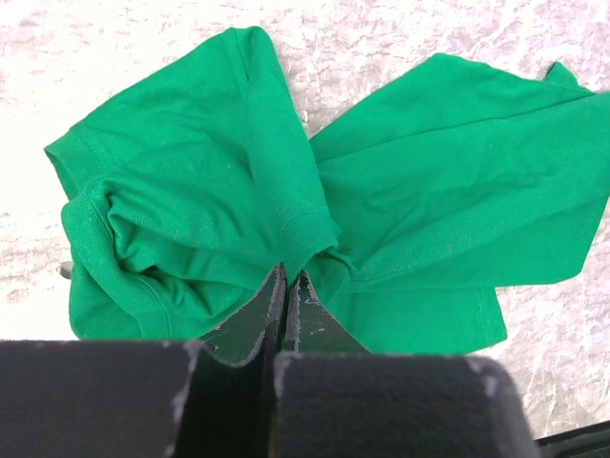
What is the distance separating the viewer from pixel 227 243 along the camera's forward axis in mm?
246

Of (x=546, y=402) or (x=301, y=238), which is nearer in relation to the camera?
(x=301, y=238)

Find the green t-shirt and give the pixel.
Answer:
[240,210]

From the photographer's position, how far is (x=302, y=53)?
0.973ft

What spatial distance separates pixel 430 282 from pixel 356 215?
90mm

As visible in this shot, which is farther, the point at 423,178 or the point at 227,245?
the point at 423,178

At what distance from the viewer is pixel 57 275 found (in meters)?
0.26

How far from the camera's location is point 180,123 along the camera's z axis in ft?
0.86

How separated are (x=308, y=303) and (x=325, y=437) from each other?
0.08 metres

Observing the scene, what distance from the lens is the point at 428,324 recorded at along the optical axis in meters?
0.33

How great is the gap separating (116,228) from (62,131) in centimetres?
9.6

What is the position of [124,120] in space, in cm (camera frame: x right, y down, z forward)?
(-11.7, -7.1, 25.3)

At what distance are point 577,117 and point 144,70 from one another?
36.8 centimetres

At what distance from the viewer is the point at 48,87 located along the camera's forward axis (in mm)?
251

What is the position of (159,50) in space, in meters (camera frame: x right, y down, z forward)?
(-0.101, -0.124, 0.269)

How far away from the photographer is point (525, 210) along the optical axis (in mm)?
326

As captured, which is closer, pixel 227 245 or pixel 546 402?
pixel 227 245

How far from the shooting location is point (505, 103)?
345 mm
